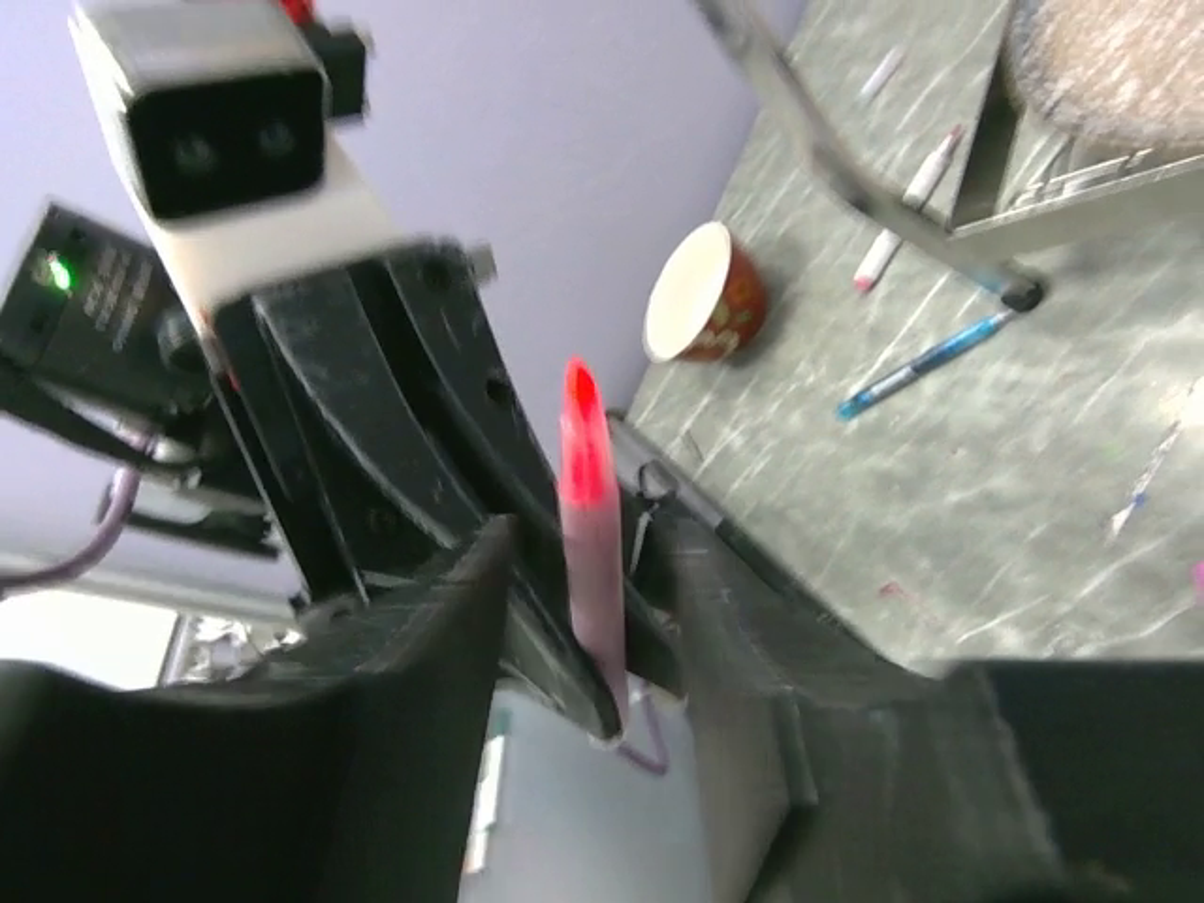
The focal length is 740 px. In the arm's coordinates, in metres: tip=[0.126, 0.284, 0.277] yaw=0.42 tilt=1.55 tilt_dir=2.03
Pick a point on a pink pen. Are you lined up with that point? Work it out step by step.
Pink pen: pixel (591, 527)
Going straight down, the gripper lands at: (589, 539)
Offset right in the picture ≈ 0.012 m
Offset up in the picture ≈ -0.005 m
Picture right, in the arm's axes = (cos(yaw), sin(yaw)) = (cos(0.42), sin(0.42)) = (0.913, 0.408)
Picture up, in the arm's axes = (-sin(yaw), cos(yaw)) = (-0.408, 0.913)
Move = offset right × picture right + offset up × picture up = 0.012 × (0.913, 0.408) + (-0.005) × (-0.408, 0.913) = (0.013, 0.000) m
Target = tip + move = (0.126, 0.284) + (0.013, 0.000) = (0.139, 0.284) m
Length of the move = √(0.013² + 0.000²) = 0.013 m
Lined up (within 0.02 m)? 0.013 < 0.02, so yes
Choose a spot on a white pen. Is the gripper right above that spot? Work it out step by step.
White pen: pixel (937, 160)
Going straight down, the gripper lands at: (589, 539)
Offset right in the picture ≈ -0.017 m (measured in the arm's xy plane; from this camera angle, the point appears right of the landing spot)
Offset up in the picture ≈ 0.358 m
Picture right, in the arm's axes = (cos(yaw), sin(yaw)) = (cos(0.42), sin(0.42)) = (0.913, 0.408)
Picture up, in the arm's axes = (-sin(yaw), cos(yaw)) = (-0.408, 0.913)
Move = offset right × picture right + offset up × picture up = -0.017 × (0.913, 0.408) + 0.358 × (-0.408, 0.913) = (-0.162, 0.320) m
Target = tip + move = (0.126, 0.284) + (-0.162, 0.320) = (-0.036, 0.604) m
Length of the move = √((-0.162)² + 0.320²) = 0.359 m
Lined up (within 0.02 m)? 0.359 ≥ 0.02, so no
